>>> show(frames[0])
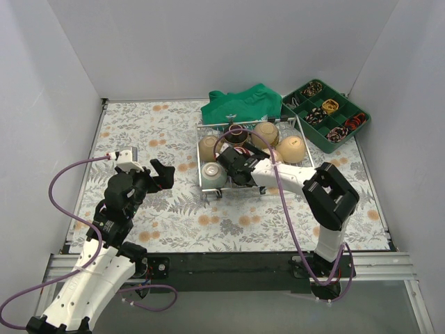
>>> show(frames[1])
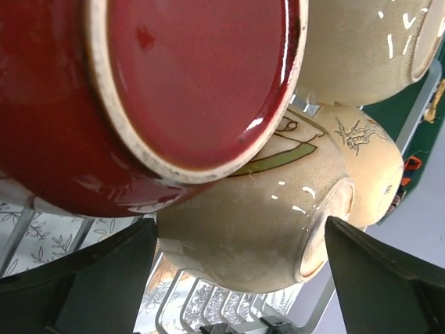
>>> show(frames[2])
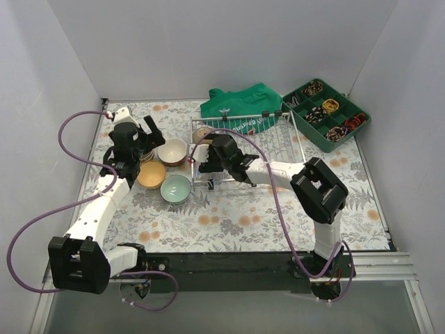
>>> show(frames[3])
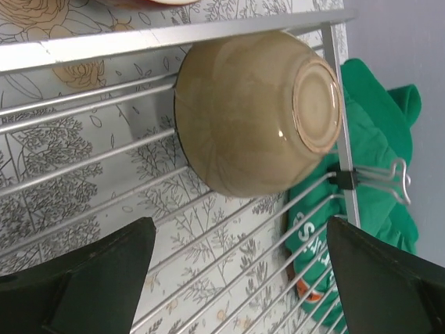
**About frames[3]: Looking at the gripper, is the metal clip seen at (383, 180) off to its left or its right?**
right

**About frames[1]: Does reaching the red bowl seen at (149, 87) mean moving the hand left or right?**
left

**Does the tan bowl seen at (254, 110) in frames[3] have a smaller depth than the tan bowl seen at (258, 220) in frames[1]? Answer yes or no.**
no

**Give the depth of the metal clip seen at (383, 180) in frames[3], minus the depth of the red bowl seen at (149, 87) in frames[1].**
8.4 in

